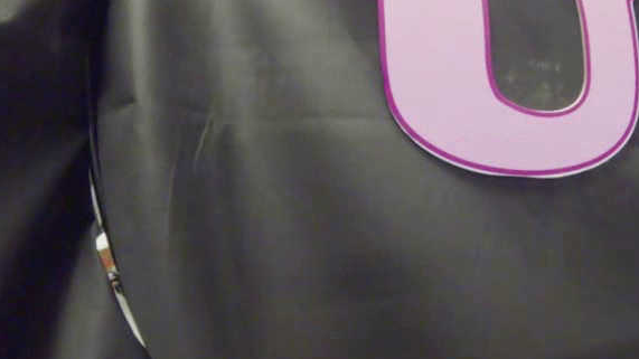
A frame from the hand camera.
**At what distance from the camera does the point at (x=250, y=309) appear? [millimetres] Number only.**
356

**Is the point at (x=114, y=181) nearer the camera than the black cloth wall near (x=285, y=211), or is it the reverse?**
point at (x=114, y=181)

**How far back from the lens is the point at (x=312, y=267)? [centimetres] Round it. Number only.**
35

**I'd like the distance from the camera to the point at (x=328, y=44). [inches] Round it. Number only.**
13

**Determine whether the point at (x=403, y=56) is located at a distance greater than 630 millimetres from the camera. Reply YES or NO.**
NO.

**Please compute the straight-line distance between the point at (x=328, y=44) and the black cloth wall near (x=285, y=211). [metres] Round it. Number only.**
0.19

